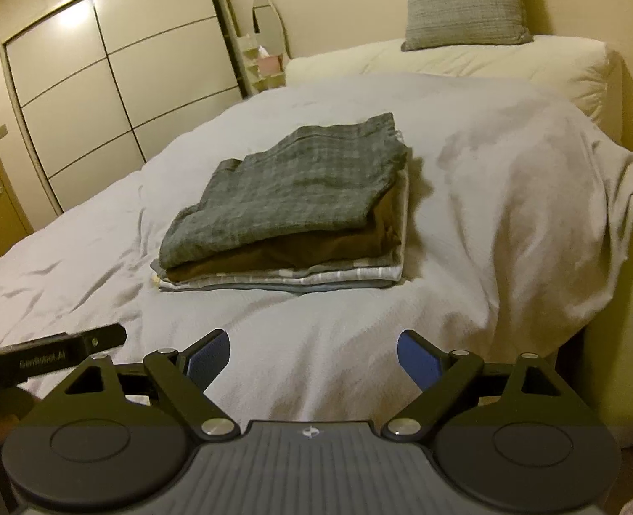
- the spot at (200, 194) depth value: 538 millimeters.
- farther-by the spot at (221, 182) vs the spot at (446, 167): 78 millimeters.
- depth difference (the spot at (269, 14) farther than the spot at (489, 203)): 1267 millimeters.
